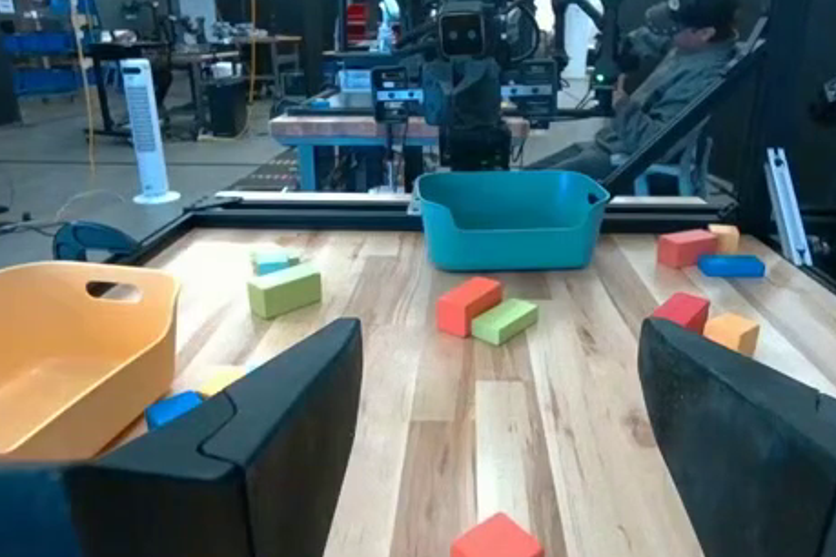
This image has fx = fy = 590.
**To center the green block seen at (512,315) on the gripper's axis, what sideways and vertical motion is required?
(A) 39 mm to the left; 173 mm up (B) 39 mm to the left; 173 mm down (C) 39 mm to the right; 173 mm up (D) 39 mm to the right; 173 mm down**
(D)

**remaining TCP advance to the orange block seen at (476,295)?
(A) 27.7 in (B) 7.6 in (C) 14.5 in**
(C)

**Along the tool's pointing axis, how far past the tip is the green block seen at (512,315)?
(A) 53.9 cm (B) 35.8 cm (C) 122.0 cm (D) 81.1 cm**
(B)

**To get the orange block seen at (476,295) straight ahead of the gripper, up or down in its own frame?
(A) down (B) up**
(A)

